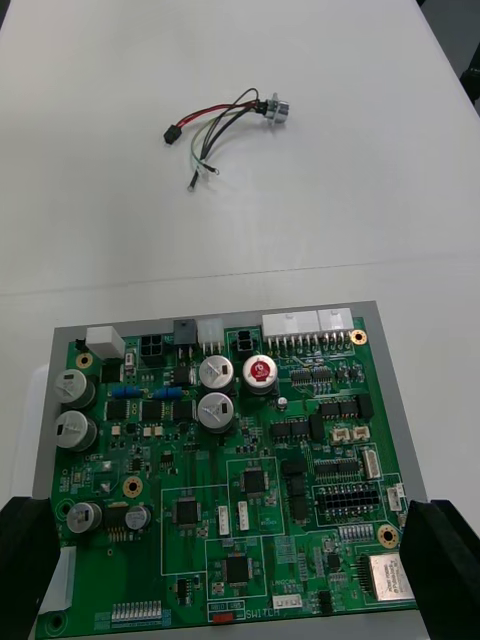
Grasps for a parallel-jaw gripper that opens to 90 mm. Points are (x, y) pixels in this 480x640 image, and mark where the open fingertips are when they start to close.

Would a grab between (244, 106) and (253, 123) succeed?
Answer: Yes

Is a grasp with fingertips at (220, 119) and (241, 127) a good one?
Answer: Yes

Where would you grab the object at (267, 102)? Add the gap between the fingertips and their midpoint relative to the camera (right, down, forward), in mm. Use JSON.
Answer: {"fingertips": [[225, 113], [291, 114]], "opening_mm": 90, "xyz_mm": [32, -282, 533]}

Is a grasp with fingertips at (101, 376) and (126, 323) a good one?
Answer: Yes

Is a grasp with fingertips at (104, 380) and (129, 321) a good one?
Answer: Yes

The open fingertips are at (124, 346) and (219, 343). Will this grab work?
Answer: No

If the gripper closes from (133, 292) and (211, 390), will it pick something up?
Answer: No

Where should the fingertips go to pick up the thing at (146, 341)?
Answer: [[165, 303], [178, 391]]

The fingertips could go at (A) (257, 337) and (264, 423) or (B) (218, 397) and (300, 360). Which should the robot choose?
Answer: A

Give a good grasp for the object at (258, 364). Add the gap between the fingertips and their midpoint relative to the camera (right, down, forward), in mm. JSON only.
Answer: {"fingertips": [[256, 337], [264, 424]], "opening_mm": 49, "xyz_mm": [14, 31, 213]}

